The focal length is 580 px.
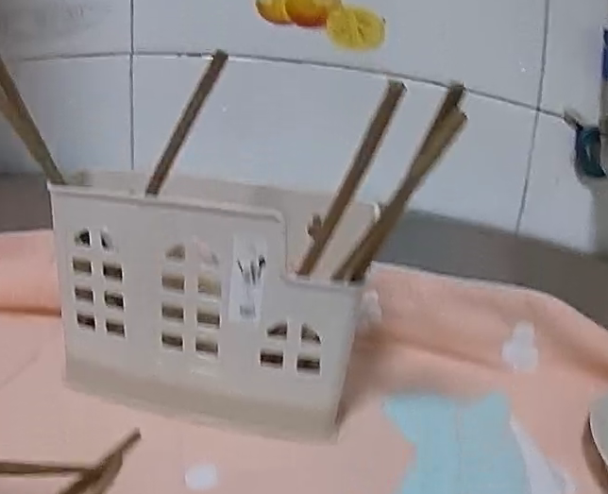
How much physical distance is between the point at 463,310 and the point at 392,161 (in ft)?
0.429

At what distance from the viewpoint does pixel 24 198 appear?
467 mm

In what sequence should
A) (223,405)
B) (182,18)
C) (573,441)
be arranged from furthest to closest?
(182,18)
(573,441)
(223,405)

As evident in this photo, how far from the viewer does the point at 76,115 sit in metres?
0.471

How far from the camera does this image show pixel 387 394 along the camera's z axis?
0.423m

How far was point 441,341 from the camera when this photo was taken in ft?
1.568

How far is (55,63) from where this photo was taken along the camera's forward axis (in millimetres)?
456

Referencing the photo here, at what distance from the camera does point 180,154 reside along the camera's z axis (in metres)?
0.481

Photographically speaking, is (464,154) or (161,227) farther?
(464,154)

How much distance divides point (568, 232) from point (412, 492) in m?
0.284

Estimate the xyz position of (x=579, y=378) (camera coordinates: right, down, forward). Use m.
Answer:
(0.246, 0.093, 0.462)

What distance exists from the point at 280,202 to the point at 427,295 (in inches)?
6.39

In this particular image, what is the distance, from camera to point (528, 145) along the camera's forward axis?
0.463 meters

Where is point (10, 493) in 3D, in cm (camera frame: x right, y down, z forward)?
(-15.6, 12.9, 26.2)

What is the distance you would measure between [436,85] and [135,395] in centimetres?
33.3

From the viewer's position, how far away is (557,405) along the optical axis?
0.441m

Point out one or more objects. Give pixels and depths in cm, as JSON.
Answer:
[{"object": "holder", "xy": [203, 316], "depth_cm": 33.5}]

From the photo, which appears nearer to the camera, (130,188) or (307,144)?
(130,188)
